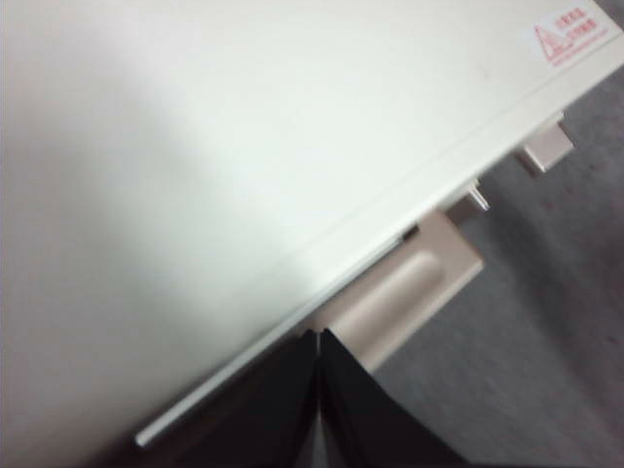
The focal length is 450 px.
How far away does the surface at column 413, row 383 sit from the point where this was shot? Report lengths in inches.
13.1 in.

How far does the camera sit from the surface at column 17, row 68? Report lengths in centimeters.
12.0 cm.

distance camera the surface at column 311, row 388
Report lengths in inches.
3.7 in.

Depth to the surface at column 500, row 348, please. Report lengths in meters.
0.364 m.

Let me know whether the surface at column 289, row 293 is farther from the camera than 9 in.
No.

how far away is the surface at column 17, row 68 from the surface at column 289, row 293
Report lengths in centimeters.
9.4 cm.

